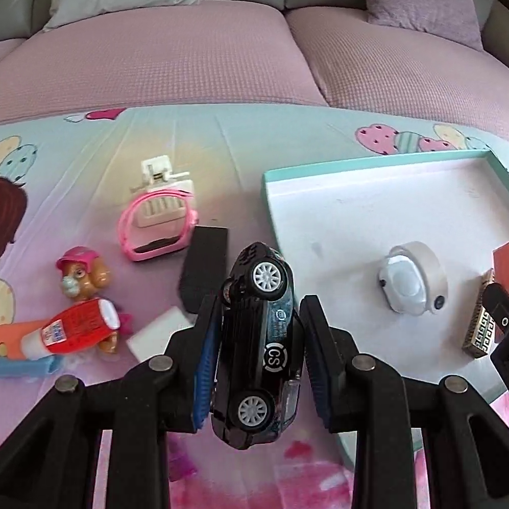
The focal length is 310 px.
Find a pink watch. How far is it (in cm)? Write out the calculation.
Location: (158, 247)
Opposite edges: (117, 234), (196, 212)
Apparent size = sqrt((196 - 117)^2 + (234 - 212)^2) = 82 px
Physical size: about 6.3 cm
Distance = focal length * physical size / apparent size = 310 * 6.3 / 82 = 23.8 cm
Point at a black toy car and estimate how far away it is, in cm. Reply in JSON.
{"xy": [263, 333], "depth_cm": 9.9}
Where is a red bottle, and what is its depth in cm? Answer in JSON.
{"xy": [78, 328], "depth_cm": 16.0}
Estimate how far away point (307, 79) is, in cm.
45.4
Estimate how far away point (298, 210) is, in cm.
26.5
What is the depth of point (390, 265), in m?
0.227
